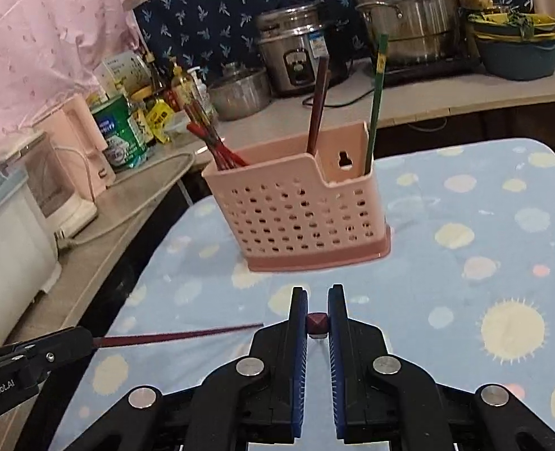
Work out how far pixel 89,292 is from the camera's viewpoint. Pixel 89,292 sits about 45.1 cm away.
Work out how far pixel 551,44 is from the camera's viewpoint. Pixel 551,44 sits about 52.0 cm away.
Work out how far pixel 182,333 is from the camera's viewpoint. Pixel 182,333 sits about 39.0 cm away.
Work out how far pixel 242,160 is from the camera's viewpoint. Pixel 242,160 sits about 37.1 cm away.
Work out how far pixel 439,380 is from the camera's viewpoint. Pixel 439,380 sits about 24.5 cm away.
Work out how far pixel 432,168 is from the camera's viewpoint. Pixel 432,168 sits about 49.7 cm away.
